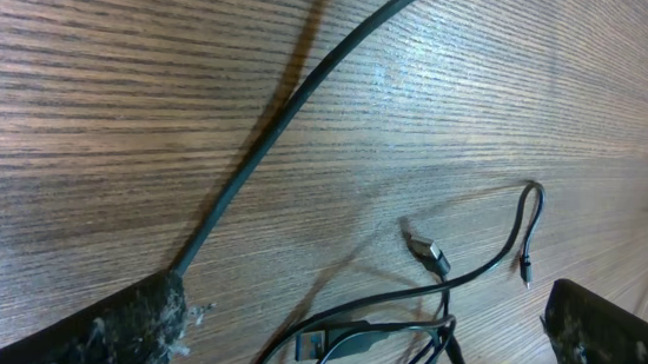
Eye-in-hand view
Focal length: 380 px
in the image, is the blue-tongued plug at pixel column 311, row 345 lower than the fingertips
yes
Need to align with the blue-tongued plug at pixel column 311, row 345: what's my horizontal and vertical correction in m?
left: 0.026 metres, down: 0.078 metres
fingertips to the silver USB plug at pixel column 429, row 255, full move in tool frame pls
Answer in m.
right: 0.030 metres, down: 0.056 metres, forward: 0.081 metres
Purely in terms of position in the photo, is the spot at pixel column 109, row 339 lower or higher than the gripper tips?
lower
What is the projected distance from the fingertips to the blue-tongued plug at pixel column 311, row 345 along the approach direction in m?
0.045 metres
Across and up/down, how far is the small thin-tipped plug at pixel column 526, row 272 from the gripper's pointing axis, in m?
right: 0.121 metres, down: 0.138 metres
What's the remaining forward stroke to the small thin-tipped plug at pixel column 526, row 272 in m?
0.157 metres
